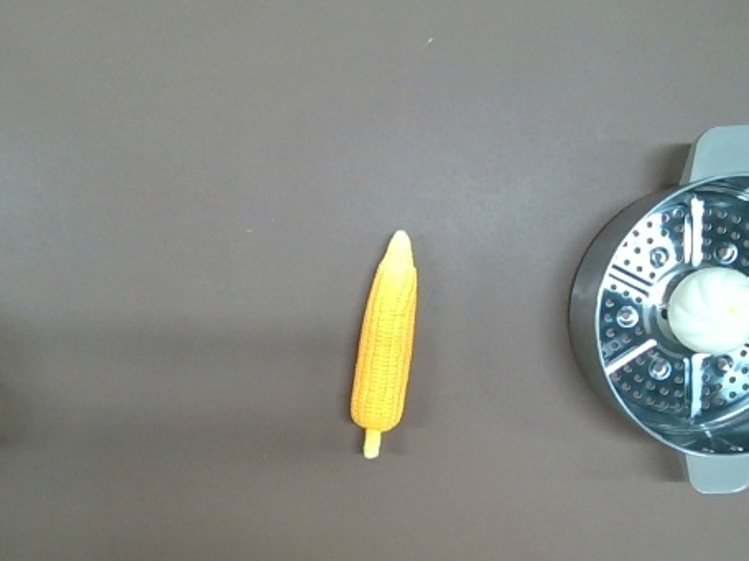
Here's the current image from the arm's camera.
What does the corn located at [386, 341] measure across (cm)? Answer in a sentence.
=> The span of the corn located at [386, 341] from edge to edge is 4.6 centimetres.
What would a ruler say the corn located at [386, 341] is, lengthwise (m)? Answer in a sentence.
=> Judging from the image, the corn located at [386, 341] is about 0.215 metres long.
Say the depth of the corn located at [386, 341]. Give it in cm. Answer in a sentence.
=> Measured from the camera, the corn located at [386, 341] is 56.3 centimetres away.
